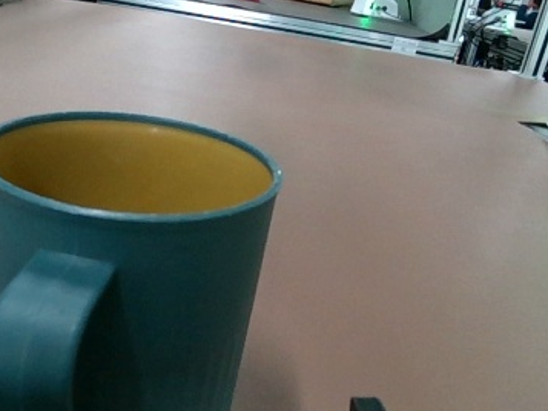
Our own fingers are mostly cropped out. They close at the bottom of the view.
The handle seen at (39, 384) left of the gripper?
Yep.

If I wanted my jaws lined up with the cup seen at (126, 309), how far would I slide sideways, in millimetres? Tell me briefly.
10 mm left.

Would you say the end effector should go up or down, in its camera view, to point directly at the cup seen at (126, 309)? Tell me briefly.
In the picture, up.

